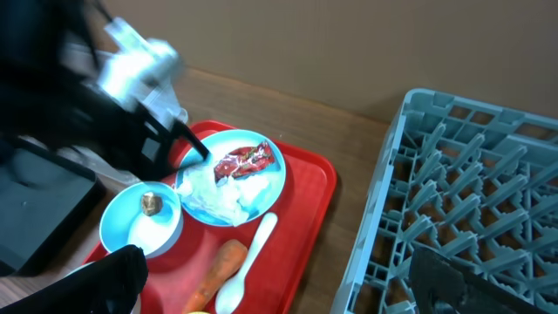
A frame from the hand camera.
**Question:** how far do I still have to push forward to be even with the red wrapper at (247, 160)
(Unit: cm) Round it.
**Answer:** 38 centimetres

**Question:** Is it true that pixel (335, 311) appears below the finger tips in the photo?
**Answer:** yes

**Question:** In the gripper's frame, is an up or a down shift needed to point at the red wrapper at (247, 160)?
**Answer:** down

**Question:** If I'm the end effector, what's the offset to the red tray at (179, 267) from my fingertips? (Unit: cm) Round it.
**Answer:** left 14 centimetres, then down 25 centimetres, then forward 23 centimetres

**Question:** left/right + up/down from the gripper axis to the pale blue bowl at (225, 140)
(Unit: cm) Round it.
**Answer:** left 10 centimetres, then down 12 centimetres

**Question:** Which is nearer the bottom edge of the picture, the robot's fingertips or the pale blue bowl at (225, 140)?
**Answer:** the robot's fingertips

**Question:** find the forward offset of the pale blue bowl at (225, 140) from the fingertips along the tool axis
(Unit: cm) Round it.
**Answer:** 42 centimetres

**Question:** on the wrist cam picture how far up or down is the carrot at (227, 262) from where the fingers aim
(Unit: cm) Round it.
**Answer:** down 21 centimetres

